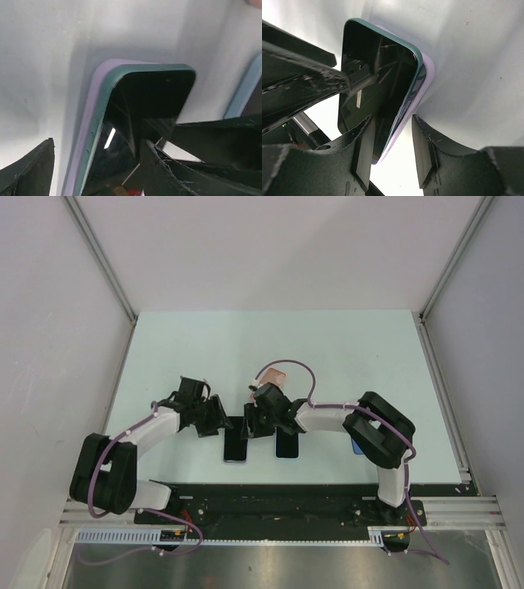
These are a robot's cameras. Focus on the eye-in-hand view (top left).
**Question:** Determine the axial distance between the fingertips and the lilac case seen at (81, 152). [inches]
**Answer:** 0.4 in.

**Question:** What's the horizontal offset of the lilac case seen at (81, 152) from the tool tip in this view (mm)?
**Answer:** 10 mm to the left.

